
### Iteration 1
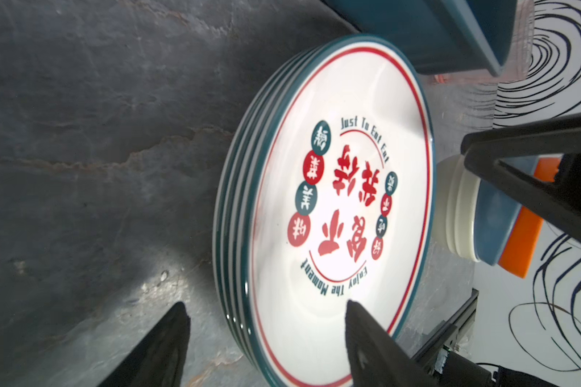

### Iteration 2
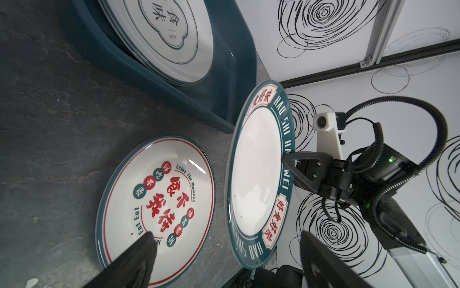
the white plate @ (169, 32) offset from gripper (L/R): 0.087 m left
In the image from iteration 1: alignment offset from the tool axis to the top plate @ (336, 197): 0.047 m right / 0.003 m up
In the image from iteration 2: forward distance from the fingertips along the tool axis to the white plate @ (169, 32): 0.232 m
